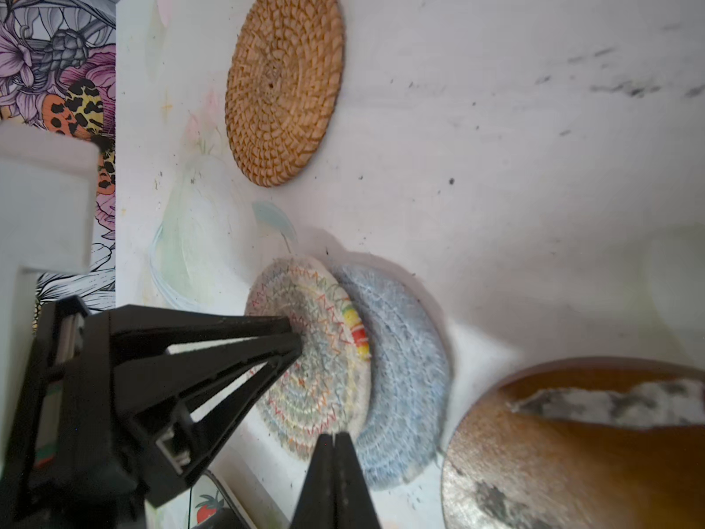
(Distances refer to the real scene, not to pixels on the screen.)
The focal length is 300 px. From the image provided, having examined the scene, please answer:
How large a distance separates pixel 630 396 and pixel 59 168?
0.151 metres

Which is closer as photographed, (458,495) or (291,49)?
(458,495)

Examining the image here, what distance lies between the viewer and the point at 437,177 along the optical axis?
12.4 cm

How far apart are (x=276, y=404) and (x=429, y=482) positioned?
0.095 metres

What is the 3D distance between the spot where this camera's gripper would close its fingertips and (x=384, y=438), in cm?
5.3

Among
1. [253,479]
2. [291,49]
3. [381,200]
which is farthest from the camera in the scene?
[253,479]

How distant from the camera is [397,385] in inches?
5.13

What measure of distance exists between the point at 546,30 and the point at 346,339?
12.6cm

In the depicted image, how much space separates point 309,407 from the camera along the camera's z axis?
15.9 cm

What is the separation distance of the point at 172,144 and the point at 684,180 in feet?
1.143

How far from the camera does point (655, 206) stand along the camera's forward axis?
0.286 feet

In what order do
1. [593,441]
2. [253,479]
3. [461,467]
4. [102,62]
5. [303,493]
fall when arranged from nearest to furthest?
[303,493], [593,441], [461,467], [253,479], [102,62]

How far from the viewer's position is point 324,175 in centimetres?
16.5

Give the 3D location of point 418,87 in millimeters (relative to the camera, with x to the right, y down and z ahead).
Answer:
(27, -68, 129)

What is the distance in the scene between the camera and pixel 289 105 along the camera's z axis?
17.3cm

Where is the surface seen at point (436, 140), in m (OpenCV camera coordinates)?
(0.033, -0.046, 0.124)

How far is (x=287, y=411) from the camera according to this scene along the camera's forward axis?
0.562ft

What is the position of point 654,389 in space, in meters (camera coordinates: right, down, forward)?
(0.075, 0.029, 0.078)

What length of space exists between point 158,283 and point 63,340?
23.8cm

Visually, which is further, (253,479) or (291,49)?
(253,479)

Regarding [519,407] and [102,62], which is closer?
[519,407]

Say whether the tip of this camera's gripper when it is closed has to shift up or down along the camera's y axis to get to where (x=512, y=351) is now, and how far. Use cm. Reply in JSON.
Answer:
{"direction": "up", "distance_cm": 2.6}

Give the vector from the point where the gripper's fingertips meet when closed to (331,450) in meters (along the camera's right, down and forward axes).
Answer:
(0.001, -0.007, -0.012)

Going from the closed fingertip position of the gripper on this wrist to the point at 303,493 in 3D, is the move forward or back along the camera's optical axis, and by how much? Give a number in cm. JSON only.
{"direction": "back", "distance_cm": 2.6}

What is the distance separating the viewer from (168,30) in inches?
11.27

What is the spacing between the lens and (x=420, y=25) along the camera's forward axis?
0.420ft

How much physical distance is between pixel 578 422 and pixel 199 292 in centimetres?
27.1
